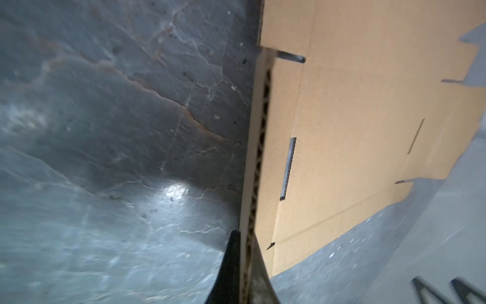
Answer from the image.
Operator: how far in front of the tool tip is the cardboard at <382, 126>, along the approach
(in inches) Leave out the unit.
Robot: 4.3
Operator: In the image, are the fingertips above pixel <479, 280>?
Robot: yes
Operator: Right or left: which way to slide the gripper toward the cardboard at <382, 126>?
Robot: right
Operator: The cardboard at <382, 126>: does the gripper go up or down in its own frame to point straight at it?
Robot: up
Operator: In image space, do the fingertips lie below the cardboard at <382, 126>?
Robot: yes
